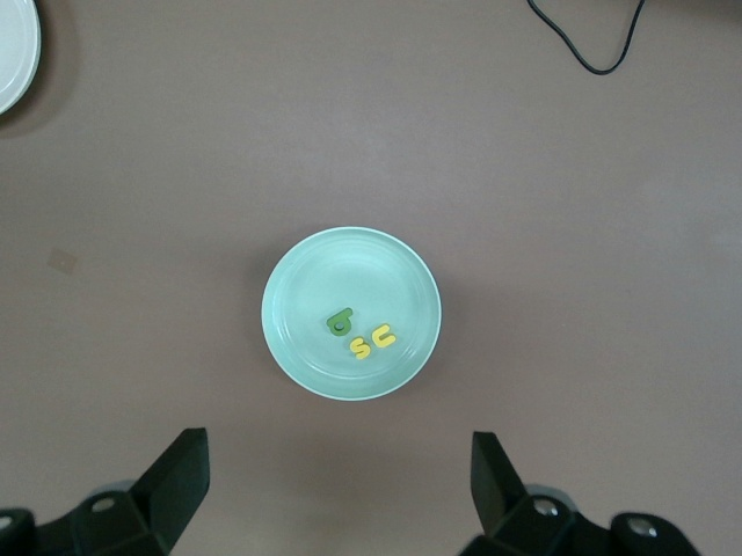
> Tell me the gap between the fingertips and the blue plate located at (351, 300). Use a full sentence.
From the end effector fingertips to the blue plate it is 355 millimeters.
